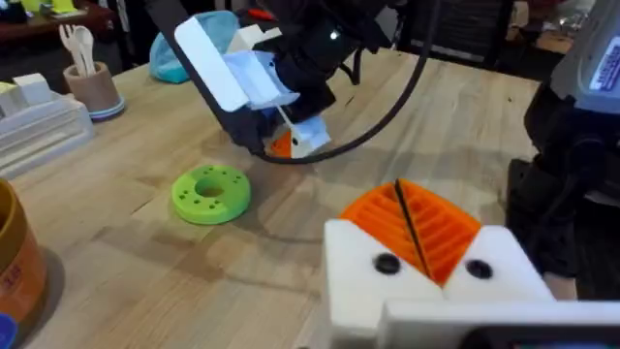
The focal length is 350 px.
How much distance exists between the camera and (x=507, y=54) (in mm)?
1680

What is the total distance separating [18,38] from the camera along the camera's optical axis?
3.808 ft

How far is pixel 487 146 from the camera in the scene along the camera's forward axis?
55.5 centimetres

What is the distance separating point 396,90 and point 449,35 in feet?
3.719

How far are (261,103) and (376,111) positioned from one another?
0.332m

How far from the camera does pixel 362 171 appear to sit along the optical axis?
48.3 cm

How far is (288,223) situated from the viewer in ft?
1.299

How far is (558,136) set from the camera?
1.142ft

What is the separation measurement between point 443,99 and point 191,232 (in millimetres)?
538

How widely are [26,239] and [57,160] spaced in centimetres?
23.4

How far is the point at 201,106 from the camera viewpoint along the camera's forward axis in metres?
0.597

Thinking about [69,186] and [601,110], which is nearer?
[601,110]

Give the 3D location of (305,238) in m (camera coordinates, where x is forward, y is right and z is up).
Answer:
(0.379, -0.002, -0.066)

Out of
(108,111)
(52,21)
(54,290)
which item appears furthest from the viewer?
(52,21)

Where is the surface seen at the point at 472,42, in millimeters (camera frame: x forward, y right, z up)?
(1583, 740, 609)

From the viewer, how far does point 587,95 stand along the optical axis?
0.314 meters

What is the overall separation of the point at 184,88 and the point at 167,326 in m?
0.464

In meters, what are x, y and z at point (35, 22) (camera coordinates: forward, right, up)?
(1.204, -0.929, 0.530)

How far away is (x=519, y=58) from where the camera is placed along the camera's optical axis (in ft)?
5.460

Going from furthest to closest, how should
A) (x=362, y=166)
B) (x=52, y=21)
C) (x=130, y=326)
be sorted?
(x=52, y=21) > (x=362, y=166) > (x=130, y=326)

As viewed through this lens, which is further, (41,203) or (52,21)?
(52,21)

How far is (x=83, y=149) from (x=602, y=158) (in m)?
0.602

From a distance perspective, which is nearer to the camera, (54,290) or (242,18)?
(54,290)
